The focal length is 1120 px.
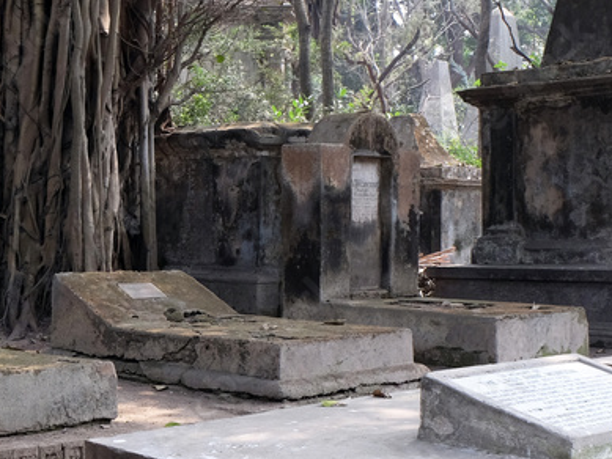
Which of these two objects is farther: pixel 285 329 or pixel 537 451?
pixel 285 329

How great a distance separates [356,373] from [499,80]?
3.49 metres

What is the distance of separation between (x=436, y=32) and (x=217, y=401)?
2212cm

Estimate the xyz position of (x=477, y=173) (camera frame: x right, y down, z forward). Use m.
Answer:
(2.19, -0.72, 14.27)

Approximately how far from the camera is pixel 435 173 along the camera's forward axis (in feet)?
45.2

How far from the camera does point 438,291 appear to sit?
9.36m

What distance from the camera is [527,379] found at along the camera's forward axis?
3.78 metres

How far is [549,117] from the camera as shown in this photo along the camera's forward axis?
27.9ft

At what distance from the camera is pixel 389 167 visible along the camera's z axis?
837cm

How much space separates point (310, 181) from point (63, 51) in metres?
2.12

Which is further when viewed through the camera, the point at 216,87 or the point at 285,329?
the point at 216,87

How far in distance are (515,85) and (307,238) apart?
210 centimetres

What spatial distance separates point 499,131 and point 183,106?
19.8 feet

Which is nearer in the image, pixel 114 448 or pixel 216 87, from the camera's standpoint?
pixel 114 448

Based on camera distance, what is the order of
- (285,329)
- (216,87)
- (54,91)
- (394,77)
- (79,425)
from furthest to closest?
(394,77) > (216,87) > (54,91) > (285,329) > (79,425)

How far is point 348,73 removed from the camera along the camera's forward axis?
32.9 meters

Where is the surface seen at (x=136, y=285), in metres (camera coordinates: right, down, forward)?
(-1.14, 0.37, 7.59)

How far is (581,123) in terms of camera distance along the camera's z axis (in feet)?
27.3

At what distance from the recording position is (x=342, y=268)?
8.02 metres

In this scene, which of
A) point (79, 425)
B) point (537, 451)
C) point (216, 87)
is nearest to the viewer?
point (537, 451)

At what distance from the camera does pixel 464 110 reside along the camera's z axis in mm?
36214

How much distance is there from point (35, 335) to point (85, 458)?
4397 mm

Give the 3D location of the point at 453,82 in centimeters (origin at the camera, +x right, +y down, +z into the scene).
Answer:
(423, -421, 3171)
